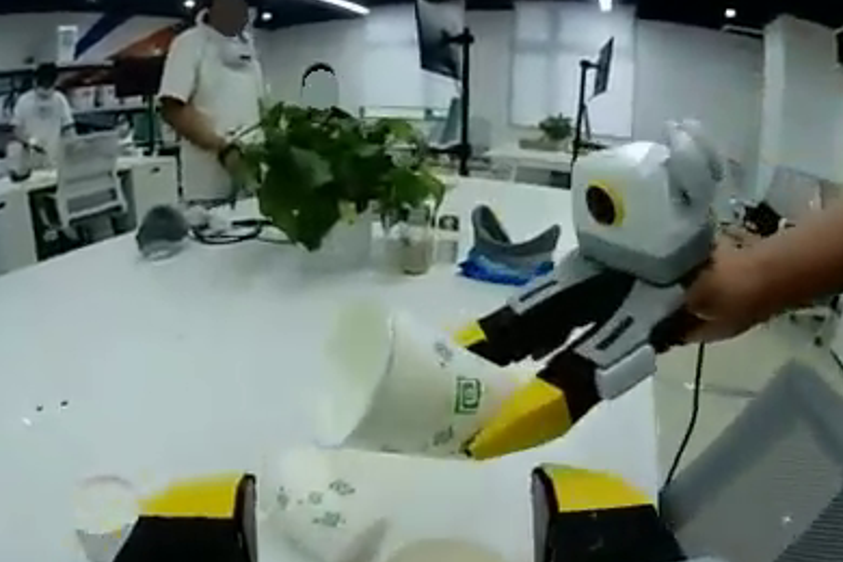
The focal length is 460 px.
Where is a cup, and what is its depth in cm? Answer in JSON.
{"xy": [407, 392], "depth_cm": 18.0}
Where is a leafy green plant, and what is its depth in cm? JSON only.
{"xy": [325, 165], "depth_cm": 74.7}
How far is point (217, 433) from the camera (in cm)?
41.3
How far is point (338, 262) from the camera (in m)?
0.88
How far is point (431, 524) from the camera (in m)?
0.32
